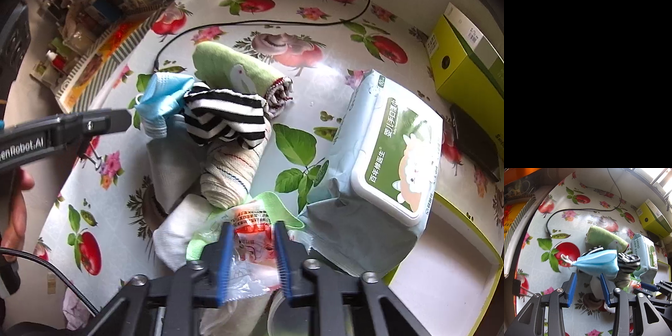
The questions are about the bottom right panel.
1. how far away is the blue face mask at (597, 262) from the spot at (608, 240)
0.078 m
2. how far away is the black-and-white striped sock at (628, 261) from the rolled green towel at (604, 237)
0.081 m
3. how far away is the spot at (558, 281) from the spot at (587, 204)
0.290 m
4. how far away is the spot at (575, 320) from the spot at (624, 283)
0.159 m
